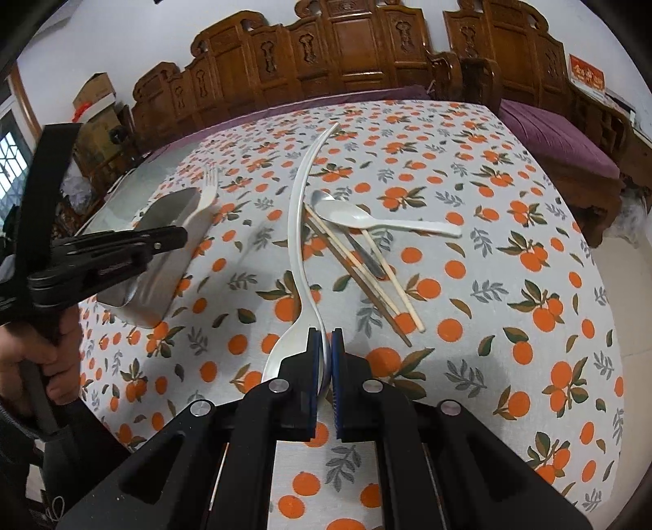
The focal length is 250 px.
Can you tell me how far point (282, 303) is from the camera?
23.5 cm

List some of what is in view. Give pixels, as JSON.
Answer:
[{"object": "white ladle", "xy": [296, 227]}]

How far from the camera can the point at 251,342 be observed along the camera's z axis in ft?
0.711

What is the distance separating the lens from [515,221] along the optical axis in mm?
225

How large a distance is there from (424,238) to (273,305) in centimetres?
16.4

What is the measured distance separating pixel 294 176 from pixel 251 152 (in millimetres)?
188

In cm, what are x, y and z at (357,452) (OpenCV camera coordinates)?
(2.3, 12.5, 14.5)

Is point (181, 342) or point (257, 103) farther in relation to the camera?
point (257, 103)

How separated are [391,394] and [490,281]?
0.181m

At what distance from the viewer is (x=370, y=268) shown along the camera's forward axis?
233 mm

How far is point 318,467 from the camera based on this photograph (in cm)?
14.3

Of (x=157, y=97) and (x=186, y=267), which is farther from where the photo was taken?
(x=157, y=97)

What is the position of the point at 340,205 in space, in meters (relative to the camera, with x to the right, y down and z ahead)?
(0.017, -0.075, 0.264)

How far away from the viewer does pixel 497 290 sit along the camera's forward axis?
0.188 meters

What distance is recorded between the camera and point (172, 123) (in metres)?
1.298

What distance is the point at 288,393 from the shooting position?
76 mm

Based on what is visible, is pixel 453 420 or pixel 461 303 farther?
pixel 461 303

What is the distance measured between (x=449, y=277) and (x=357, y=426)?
182mm
